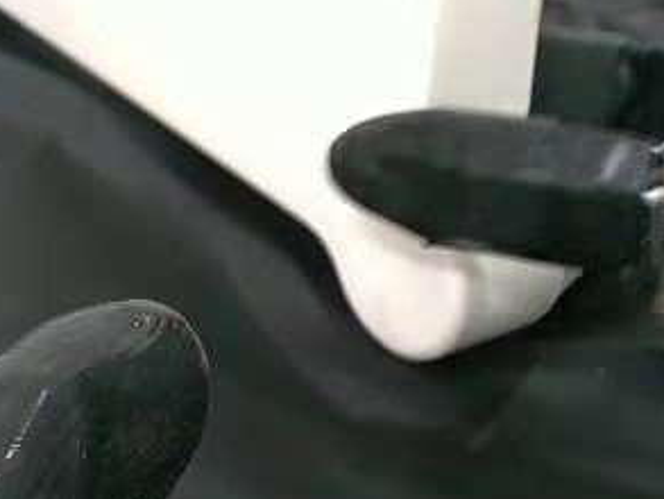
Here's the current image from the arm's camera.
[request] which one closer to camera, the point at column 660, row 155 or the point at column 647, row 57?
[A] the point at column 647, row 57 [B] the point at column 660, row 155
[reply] B
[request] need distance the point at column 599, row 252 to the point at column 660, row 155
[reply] 2.0 cm
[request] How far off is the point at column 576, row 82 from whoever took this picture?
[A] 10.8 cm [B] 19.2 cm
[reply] B
